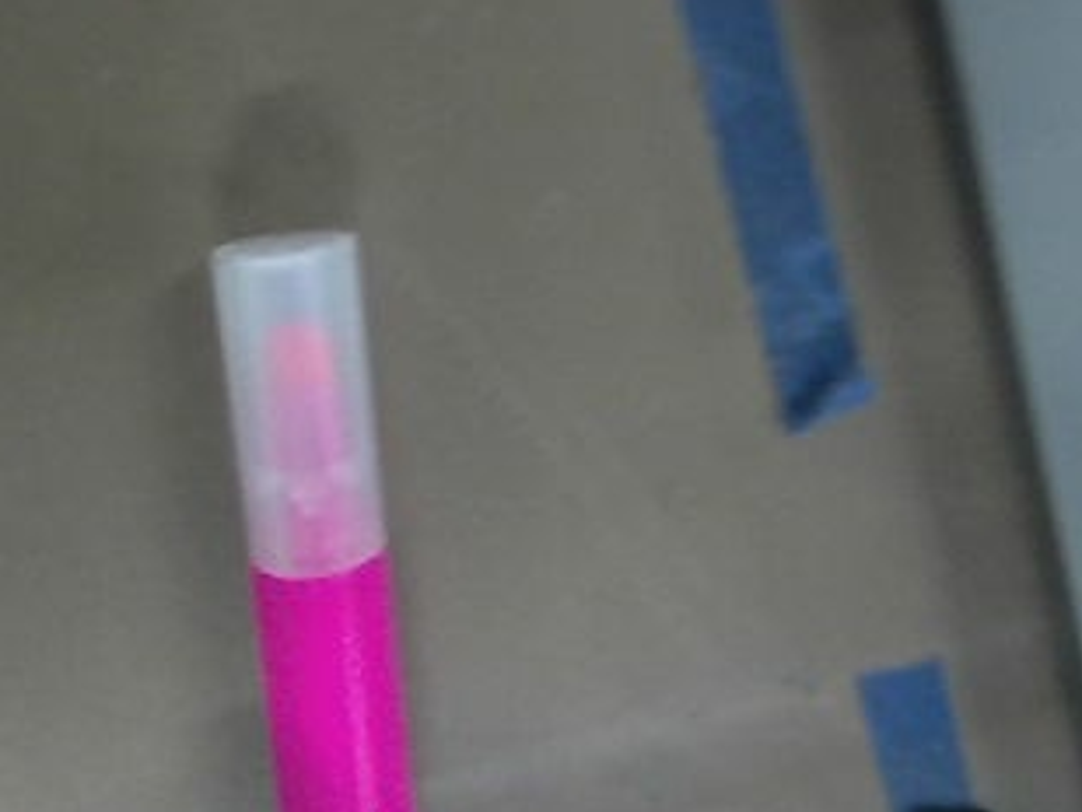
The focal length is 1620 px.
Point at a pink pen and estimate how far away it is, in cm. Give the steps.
Position in the image: (341, 757)
Edges: (264, 682), (399, 667)
Apparent size = sqrt((399 - 264)^2 + (682 - 667)^2) = 136 px
True size ≈ 1.5 cm
Distance from the camera = focal length * true size / apparent size = 1620 * 1.5 / 136 = 17.9 cm
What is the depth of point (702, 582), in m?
0.189
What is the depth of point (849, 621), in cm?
18.9
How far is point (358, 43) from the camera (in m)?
0.179
